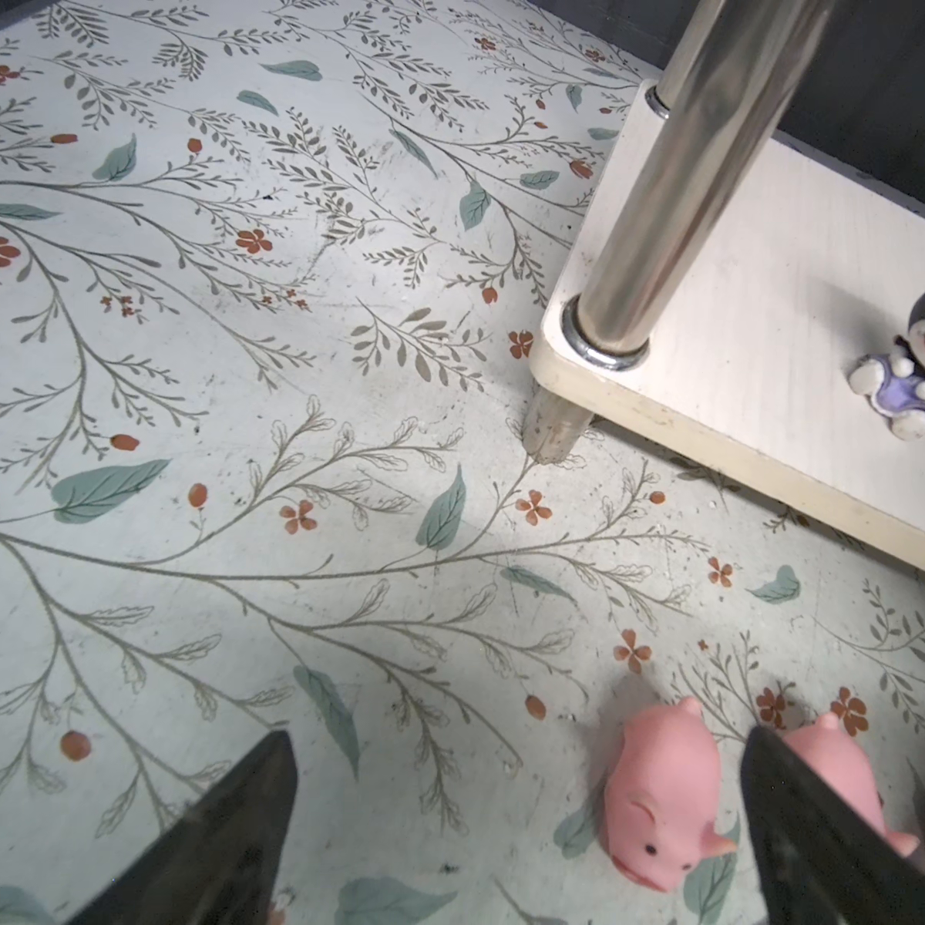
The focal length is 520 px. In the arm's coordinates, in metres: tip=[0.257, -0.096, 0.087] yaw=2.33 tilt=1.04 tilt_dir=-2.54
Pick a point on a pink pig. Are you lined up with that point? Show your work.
Pink pig: at (664, 785)
Where the gripper would land, going straight down: (445, 781)
Offset right in the image ≈ 0.060 m
Offset up in the image ≈ -0.002 m
Image right, in the arm's axes = (cos(yaw), sin(yaw)) = (cos(2.33), sin(2.33)) = (-0.688, 0.725)
Image up, in the arm's axes = (-sin(yaw), cos(yaw)) = (-0.725, -0.688)
Move = offset right × image right + offset up × image up = 0.060 × (-0.688, 0.725) + (-0.002) × (-0.725, -0.688) = (-0.040, 0.045) m
Target = tip + move = (0.257, -0.096) + (-0.040, 0.045) = (0.217, -0.051) m
Distance to move = √((-0.040)² + 0.045²) = 0.060 m
Lined up (within 0.02 m)? 0.060 ≥ 0.02, so no
